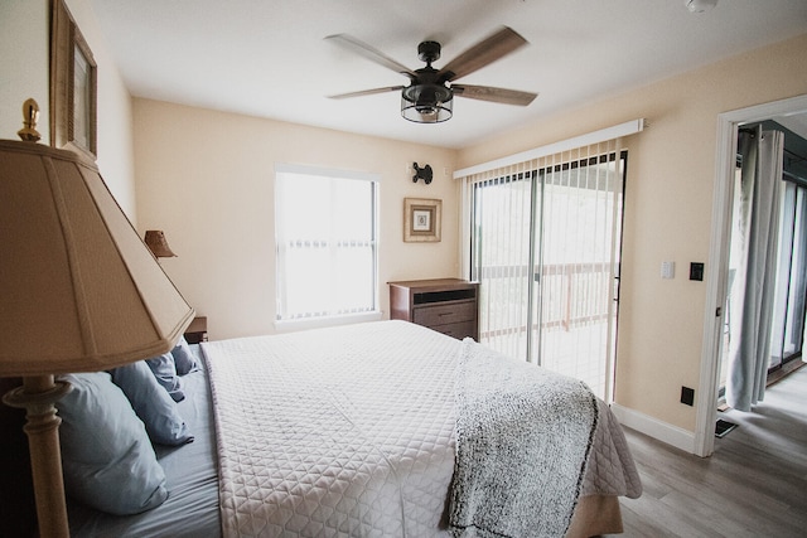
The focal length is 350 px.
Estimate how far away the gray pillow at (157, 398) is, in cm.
122.0
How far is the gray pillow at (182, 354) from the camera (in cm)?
184.6
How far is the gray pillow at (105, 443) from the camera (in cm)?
89.8
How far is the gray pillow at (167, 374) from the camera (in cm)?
153.5
